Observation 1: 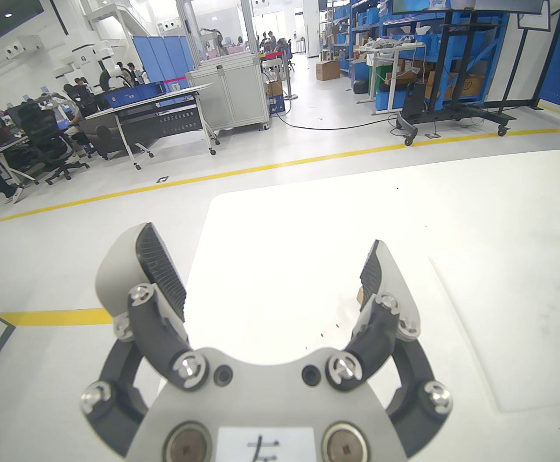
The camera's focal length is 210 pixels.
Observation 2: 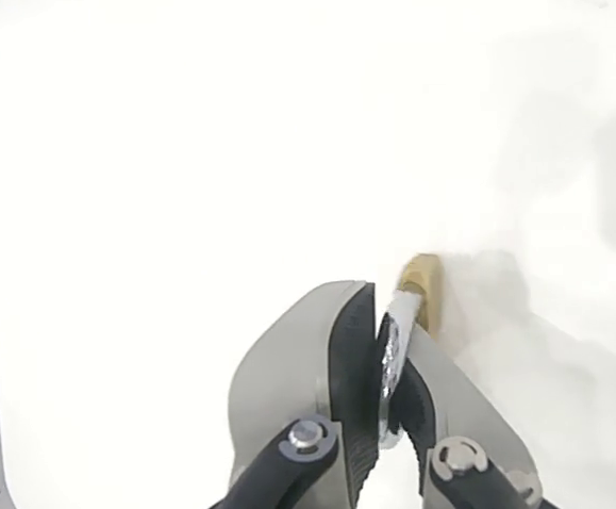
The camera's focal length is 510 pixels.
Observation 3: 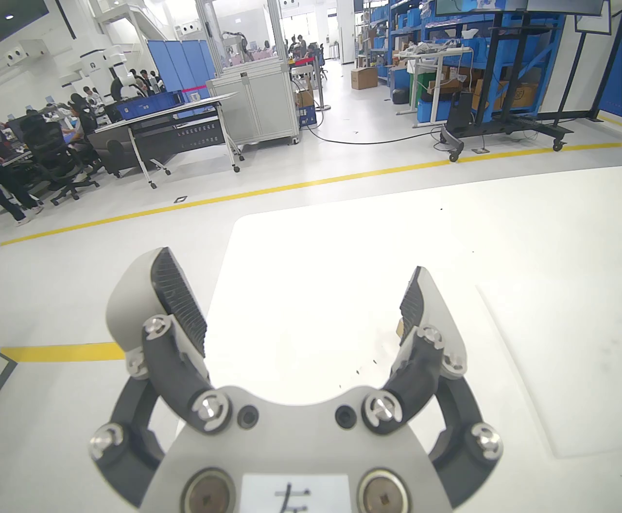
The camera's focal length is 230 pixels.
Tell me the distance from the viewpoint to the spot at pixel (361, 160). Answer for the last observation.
2.35 m
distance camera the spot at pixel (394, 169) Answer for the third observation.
2.11 m
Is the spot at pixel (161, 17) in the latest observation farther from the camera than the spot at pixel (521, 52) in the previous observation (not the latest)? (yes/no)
Yes
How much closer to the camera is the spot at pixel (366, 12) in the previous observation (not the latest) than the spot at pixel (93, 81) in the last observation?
2.43 m
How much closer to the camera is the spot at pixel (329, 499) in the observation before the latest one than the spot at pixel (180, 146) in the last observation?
2.46 m
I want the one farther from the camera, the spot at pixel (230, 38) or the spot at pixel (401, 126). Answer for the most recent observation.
The spot at pixel (401, 126)
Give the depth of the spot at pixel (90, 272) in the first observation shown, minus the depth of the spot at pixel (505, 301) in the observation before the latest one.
1.28 m
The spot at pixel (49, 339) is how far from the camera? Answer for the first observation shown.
1.07 m
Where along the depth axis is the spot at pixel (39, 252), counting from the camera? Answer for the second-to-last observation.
0.32 m
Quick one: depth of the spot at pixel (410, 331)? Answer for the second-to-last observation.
0.11 m
